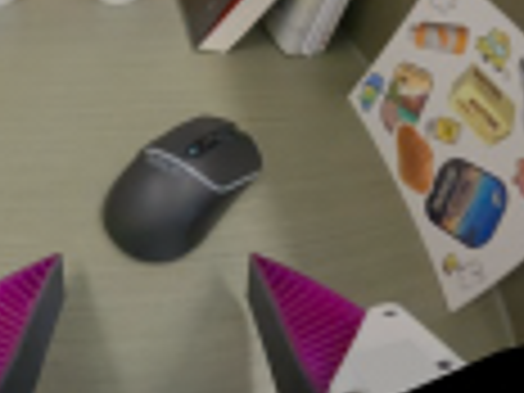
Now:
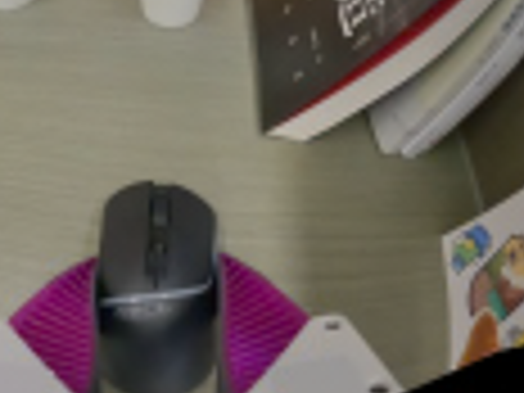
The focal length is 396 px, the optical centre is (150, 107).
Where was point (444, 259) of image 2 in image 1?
[355, 109]
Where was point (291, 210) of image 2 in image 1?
[225, 87]
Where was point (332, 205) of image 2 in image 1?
[254, 83]
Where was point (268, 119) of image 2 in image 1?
[197, 40]
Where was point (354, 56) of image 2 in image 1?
out of view
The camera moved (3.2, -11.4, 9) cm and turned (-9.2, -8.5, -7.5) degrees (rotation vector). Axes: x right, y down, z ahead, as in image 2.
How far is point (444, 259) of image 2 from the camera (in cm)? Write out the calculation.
Match in image 1: (355, 109)
Lens distortion: too large to triangulate
Estimated depth ≈ 18.2 cm
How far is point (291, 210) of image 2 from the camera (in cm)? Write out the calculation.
Match in image 1: (225, 87)
Lens distortion: too large to triangulate
Estimated depth ≈ 21.3 cm
